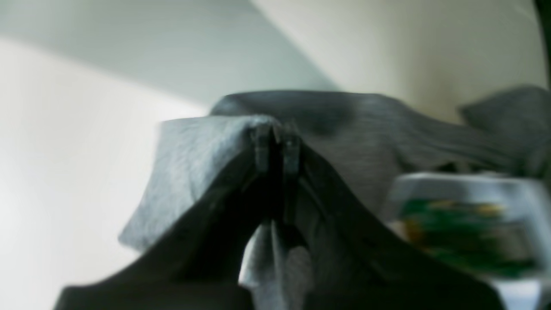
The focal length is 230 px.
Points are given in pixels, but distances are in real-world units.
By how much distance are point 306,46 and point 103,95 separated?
7.92 inches

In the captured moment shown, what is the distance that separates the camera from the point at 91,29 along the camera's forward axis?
9.87 inches

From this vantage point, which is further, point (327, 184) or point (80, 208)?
point (80, 208)

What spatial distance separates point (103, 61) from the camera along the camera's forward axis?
0.234 meters

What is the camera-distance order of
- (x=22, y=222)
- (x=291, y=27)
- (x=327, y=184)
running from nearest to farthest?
(x=327, y=184)
(x=22, y=222)
(x=291, y=27)

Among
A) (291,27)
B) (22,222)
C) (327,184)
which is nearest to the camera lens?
(327,184)

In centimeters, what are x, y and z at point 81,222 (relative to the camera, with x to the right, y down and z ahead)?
(-15.0, 4.9, 17.5)

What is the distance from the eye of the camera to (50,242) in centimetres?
17.0

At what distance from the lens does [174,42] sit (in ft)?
0.791

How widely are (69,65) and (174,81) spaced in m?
0.114

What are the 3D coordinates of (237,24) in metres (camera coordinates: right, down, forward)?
(-0.046, -0.141, 0.248)

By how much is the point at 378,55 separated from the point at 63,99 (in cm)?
30.6

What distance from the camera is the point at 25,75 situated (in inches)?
9.09

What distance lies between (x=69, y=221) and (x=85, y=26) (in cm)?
21.4

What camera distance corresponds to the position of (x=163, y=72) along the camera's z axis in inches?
8.96

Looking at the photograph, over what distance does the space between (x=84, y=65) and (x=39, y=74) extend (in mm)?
46

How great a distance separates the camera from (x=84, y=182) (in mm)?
187

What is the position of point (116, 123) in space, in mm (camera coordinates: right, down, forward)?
(-146, -30, 208)

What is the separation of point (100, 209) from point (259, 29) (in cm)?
22.0

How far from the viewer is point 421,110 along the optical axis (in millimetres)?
209

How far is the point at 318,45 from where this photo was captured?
23.6cm
